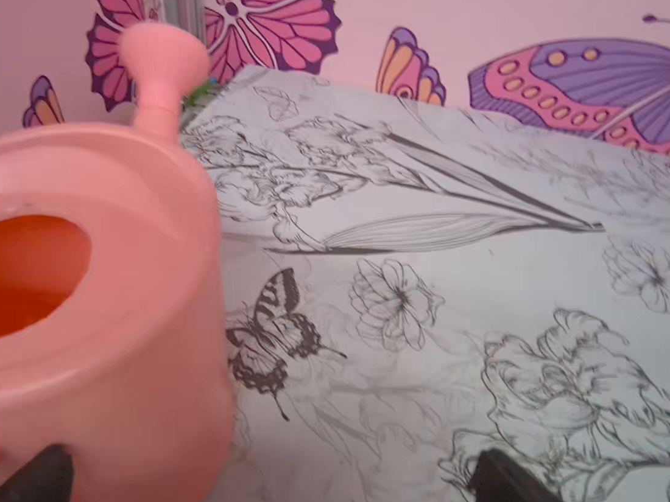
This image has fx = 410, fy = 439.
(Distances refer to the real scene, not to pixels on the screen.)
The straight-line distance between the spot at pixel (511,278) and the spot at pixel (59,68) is 35.9 centimeters.
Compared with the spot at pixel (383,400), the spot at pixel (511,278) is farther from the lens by 7.2 centimeters.
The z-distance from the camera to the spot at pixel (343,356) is 22.6 centimeters.
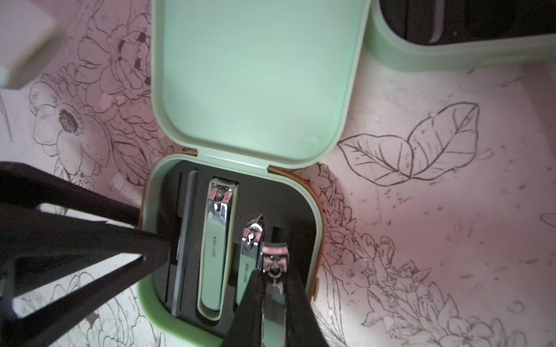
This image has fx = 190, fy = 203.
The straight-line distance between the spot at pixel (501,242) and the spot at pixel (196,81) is 17.2 centimeters.
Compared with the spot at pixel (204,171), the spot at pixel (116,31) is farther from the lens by 2.7 centimeters.
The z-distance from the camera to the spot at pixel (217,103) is 10.7 centimeters.
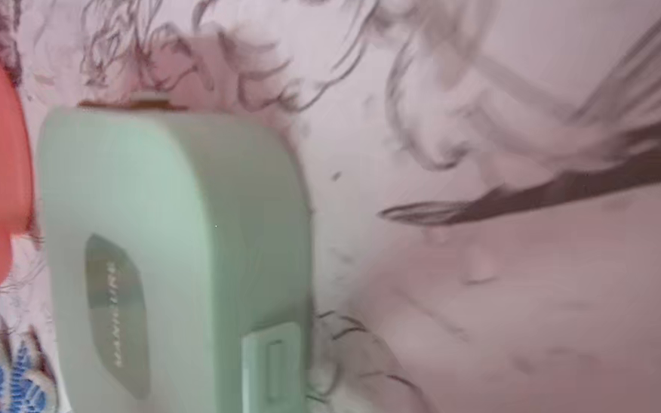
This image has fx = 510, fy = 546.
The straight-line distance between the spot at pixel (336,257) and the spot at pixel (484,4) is 5.8 centimeters.
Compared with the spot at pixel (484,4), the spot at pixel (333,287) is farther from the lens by 3.3 centimeters.
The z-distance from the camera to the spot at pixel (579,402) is 8.0 centimeters.
